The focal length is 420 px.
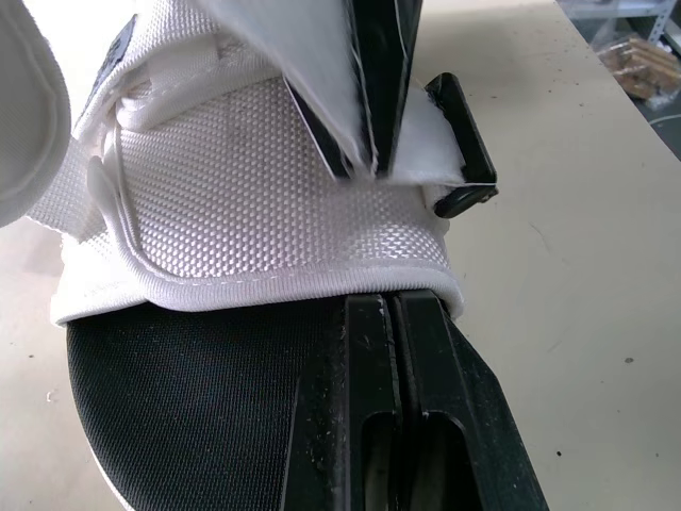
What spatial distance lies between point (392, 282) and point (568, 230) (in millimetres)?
86

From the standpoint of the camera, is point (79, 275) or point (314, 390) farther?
point (79, 275)

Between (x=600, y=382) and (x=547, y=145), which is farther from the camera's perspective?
(x=547, y=145)

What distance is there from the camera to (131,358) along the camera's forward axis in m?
0.10

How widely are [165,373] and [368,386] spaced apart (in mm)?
62

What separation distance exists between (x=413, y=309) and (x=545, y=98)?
15.5 centimetres

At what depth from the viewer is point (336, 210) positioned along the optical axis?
9.0 centimetres

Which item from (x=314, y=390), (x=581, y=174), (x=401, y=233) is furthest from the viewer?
(x=581, y=174)

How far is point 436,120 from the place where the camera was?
0.10 metres

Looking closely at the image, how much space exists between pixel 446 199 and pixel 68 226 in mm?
98

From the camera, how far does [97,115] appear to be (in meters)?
0.11

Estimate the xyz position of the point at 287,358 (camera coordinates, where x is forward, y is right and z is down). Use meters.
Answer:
(0.097, -0.013, 0.023)

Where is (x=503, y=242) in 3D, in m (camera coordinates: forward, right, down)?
(0.134, 0.051, -0.005)

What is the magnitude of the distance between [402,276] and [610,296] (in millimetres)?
77

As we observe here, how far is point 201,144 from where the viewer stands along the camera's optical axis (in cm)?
10.2

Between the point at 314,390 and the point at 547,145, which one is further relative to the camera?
the point at 547,145

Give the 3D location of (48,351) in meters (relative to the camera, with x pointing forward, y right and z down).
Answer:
(0.111, -0.079, 0.025)

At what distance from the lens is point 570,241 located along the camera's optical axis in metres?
0.13

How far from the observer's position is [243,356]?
0.324 feet

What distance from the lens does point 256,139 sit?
0.10 meters

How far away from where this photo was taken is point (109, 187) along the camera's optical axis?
105mm

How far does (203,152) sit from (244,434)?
6.5 cm

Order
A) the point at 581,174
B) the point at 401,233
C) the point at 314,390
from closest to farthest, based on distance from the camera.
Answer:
the point at 314,390, the point at 401,233, the point at 581,174
